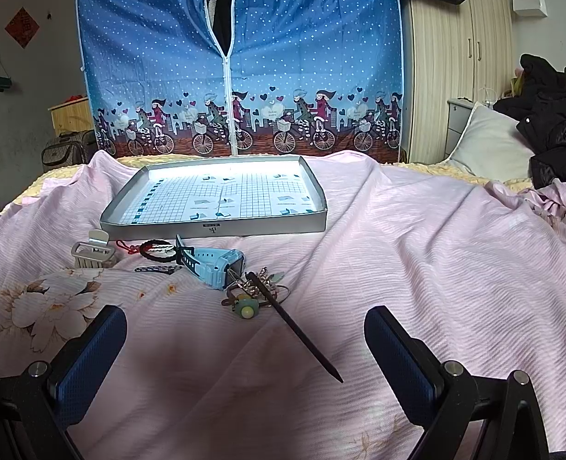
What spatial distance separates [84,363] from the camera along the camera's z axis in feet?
0.206

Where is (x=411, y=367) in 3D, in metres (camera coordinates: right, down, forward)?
(0.040, 0.041, 0.072)

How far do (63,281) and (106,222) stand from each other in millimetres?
164

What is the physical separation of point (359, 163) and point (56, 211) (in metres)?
0.656

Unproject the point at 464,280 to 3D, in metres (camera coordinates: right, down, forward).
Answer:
(0.218, 0.059, 0.284)

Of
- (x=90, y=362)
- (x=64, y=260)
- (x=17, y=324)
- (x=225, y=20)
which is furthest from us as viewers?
(x=225, y=20)

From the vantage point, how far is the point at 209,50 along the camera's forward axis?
98.1cm

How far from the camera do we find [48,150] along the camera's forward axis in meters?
1.143

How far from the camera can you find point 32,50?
1.331 m

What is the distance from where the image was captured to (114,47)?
94.6 cm

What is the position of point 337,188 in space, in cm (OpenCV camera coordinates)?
(10.3, -7.6, 51.8)

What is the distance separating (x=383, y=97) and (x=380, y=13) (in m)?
0.388

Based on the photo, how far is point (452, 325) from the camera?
22.6 centimetres

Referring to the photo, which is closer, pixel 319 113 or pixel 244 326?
pixel 244 326

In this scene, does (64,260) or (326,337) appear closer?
(326,337)

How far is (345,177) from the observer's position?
22.16 inches

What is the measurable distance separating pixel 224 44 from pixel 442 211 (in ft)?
3.460

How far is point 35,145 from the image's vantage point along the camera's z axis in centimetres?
163.9

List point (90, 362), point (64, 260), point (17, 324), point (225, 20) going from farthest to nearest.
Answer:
1. point (225, 20)
2. point (64, 260)
3. point (17, 324)
4. point (90, 362)

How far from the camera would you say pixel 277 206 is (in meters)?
0.465

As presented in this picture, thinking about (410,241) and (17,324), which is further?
(410,241)

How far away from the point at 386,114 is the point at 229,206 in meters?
0.995

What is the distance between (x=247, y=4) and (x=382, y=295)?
119.1 centimetres
